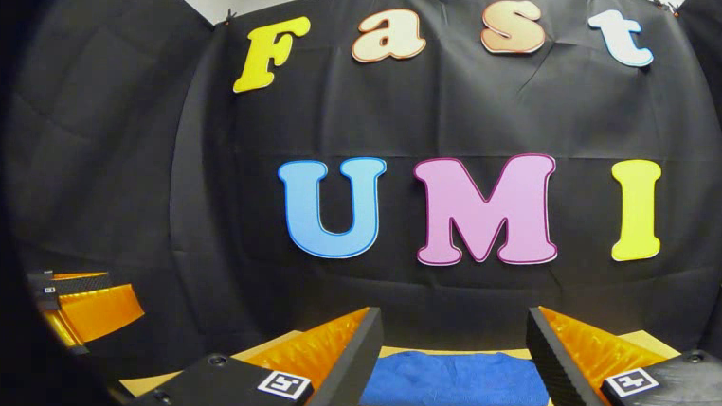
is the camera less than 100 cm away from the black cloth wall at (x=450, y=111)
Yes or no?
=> Yes
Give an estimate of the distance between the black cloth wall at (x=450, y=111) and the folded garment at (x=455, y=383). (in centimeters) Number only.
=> 76.5
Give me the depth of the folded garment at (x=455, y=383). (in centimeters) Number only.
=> 54.1
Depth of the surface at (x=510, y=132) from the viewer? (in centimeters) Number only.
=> 68.3
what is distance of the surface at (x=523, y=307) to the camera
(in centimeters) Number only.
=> 67.7
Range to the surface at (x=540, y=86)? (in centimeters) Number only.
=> 66.1
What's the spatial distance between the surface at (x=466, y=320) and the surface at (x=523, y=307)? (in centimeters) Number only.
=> 15.9
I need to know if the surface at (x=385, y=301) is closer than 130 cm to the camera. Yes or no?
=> Yes
